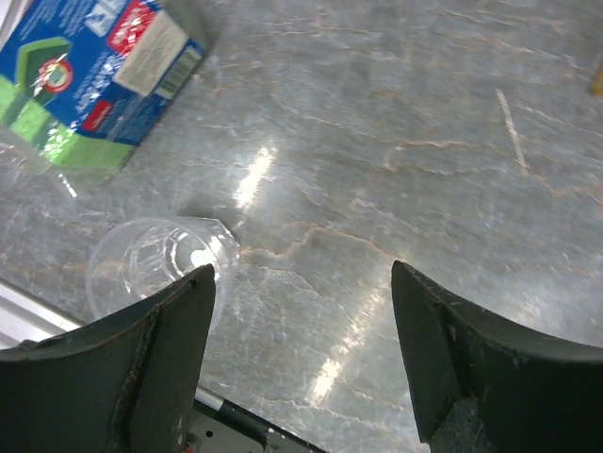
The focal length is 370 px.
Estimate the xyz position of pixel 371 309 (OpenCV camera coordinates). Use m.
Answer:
(0.053, 0.068, 0.307)

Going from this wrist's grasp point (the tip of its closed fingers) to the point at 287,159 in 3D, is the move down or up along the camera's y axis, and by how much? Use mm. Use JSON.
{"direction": "up", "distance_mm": 73}

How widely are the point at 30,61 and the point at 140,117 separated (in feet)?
0.222

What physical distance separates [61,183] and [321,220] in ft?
0.667

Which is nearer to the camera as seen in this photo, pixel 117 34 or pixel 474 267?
pixel 117 34

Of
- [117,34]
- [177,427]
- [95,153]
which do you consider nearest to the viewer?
[177,427]

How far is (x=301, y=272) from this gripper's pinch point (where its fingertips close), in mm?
155

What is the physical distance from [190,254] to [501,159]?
259mm

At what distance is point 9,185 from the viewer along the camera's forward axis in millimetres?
298

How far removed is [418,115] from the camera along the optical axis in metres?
0.284

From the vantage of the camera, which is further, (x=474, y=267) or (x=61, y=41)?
(x=474, y=267)

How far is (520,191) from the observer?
0.954 ft

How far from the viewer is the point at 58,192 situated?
296mm

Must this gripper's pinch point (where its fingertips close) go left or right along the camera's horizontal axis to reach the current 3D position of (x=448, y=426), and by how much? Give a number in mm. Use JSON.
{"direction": "right", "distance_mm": 38}

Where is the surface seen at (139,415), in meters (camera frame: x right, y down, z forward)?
(-0.038, 0.042, 0.083)

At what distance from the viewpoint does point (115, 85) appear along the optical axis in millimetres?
219

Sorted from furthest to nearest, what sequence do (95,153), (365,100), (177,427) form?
(365,100)
(95,153)
(177,427)

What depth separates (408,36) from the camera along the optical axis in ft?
0.906

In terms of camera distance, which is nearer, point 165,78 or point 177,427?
point 177,427

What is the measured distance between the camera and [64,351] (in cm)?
6.7

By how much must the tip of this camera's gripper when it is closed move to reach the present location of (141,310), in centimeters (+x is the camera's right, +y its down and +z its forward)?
(-4.2, 0.3, -5.1)

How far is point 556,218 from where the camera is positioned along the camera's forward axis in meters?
0.293

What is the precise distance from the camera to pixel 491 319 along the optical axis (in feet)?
0.297

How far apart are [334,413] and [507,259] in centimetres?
19.6

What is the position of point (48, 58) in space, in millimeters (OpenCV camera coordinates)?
(-151, -98, 213)

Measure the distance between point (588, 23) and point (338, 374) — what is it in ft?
1.098

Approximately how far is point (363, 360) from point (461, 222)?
14.0 cm
